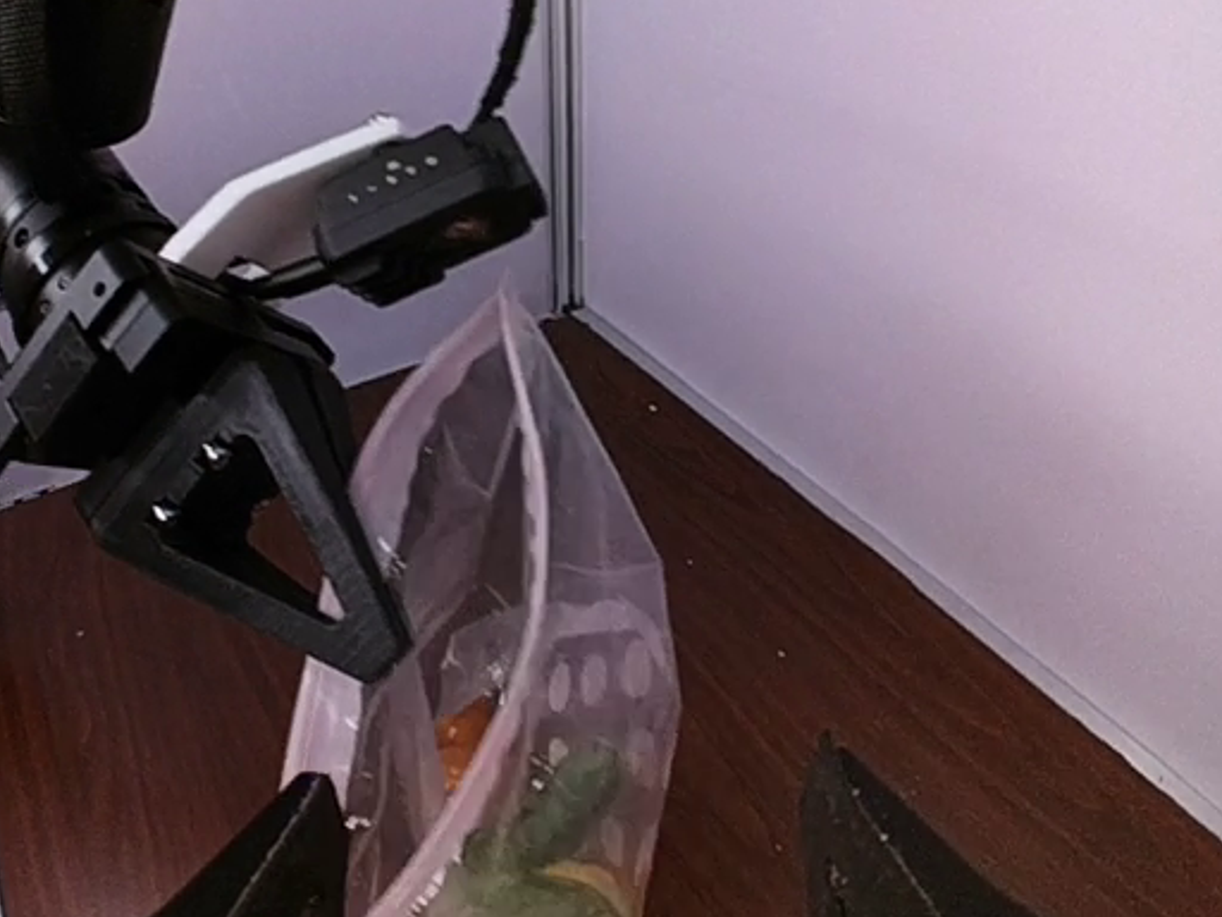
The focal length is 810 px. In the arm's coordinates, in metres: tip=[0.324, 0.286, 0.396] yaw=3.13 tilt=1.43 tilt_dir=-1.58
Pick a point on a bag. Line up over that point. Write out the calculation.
Bag: pixel (497, 770)
Where the gripper would land: below the image
Error right in the image ≈ -0.014 m
Error up in the image ≈ 0.038 m
Image right, in the arm's axes = (cos(yaw), sin(yaw)) = (cos(3.13), sin(3.13)) = (-1.000, 0.012)
Image up, in the arm's axes = (-sin(yaw), cos(yaw)) = (-0.012, -1.000)
Move = error right × image right + error up × image up = -0.014 × (-1.000, 0.012) + 0.038 × (-0.012, -1.000) = (0.014, -0.038) m
New position = tip + move = (0.324, 0.286) + (0.014, -0.038) = (0.338, 0.248) m
Distance to move = √(0.014² + (-0.038)²) = 0.040 m
Lined up to begin with (within 0.02 m)? 0.040 ≥ 0.02, so no
